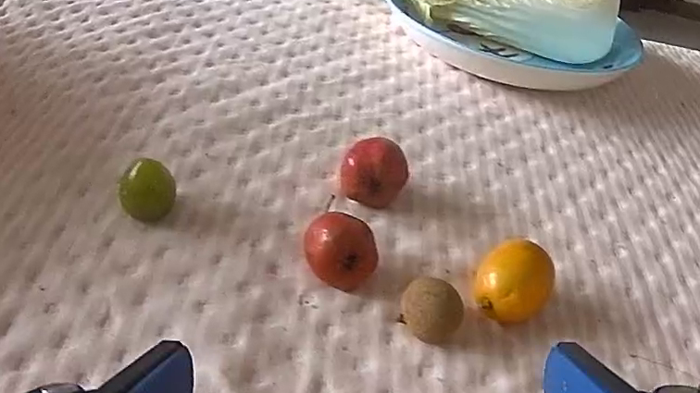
Prompt: After a horizontal flip (left swapped with right), which half of the image would the small green fruit at (148,190) be in, right or left?
Response: right

Prompt: Which side of the small green fruit at (148,190) would you tap to send it toward the middle of the picture, right or left?
Response: left

